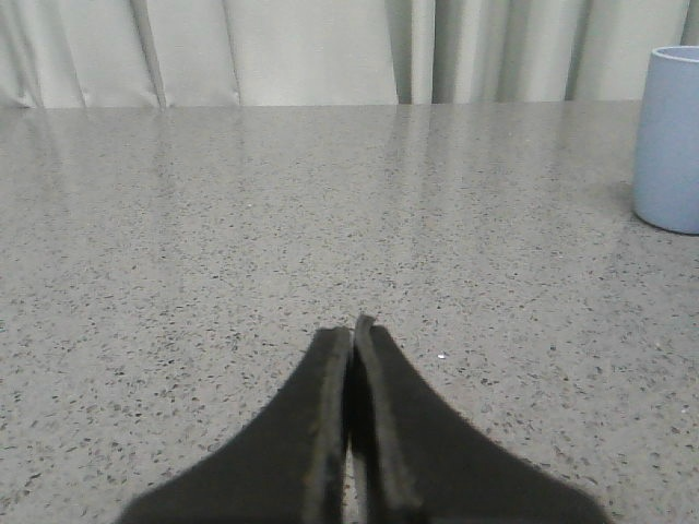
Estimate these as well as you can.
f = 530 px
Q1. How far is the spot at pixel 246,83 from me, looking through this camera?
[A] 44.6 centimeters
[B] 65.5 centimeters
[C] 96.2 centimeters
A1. [B]

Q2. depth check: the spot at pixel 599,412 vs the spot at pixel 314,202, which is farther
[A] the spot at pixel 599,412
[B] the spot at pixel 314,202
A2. [B]

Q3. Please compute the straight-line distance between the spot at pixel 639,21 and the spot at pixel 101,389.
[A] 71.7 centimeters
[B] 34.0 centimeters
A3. [A]

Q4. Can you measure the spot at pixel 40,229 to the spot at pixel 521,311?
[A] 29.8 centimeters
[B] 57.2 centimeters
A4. [A]

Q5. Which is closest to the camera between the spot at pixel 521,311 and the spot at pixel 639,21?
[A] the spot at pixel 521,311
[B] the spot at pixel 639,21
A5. [A]

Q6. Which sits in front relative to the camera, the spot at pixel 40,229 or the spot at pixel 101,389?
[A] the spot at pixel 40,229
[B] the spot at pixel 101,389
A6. [B]

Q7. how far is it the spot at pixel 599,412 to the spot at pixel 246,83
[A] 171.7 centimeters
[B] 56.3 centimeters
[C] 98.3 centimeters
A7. [B]

